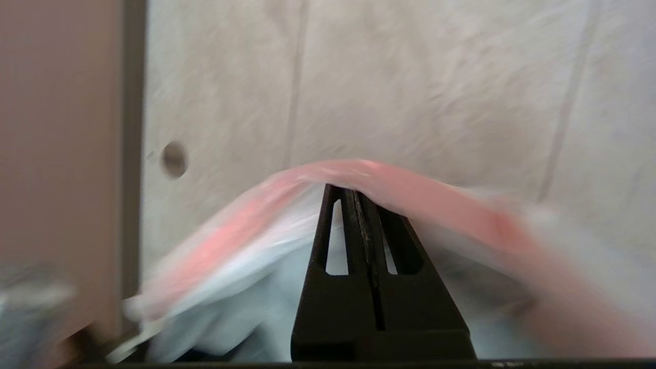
### depth from camera for the spot at pixel (198, 69)
Use centimeters. Roughly is fine.
50

### How far does the spot at pixel (569, 207) lie from the point of view of this shot (centimeters)? Roughly is fine.
30

### Which is nearer to the camera, would you say: the spot at pixel (483, 198) or the spot at pixel (176, 81)?
spot at pixel (483, 198)

